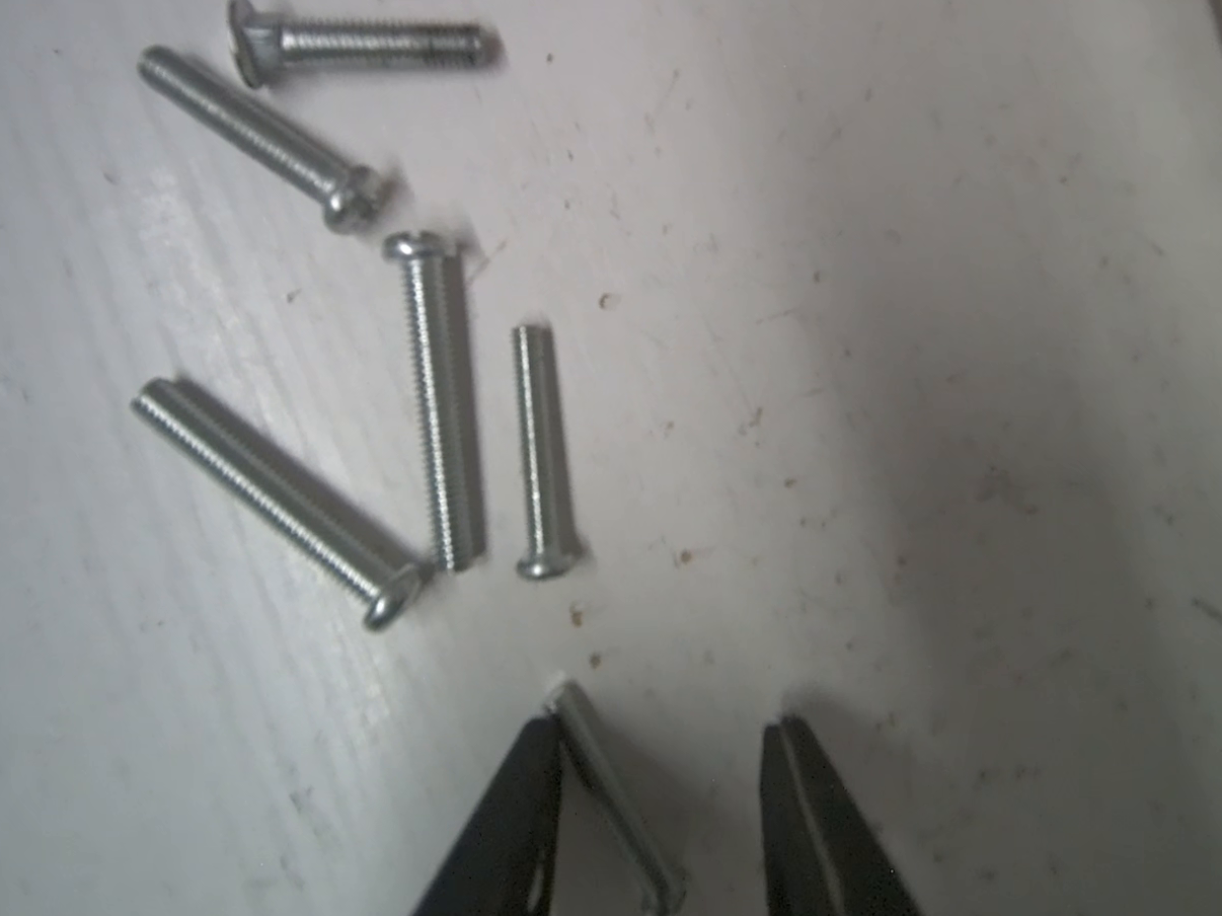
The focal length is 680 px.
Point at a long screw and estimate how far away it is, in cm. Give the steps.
Position in the image: (276, 42)
Endpoints: (232, 39), (466, 68)
Span in pixels = sqrt((466 - 232)^2 + (68 - 39)^2) = 236 px
Physical span: about 3.1 cm
Depth = focal length * physical span / span in pixels = 680 * 3.1 / 236 = 8.9 cm
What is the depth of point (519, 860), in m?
0.074
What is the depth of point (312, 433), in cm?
9.4
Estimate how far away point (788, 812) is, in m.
0.081
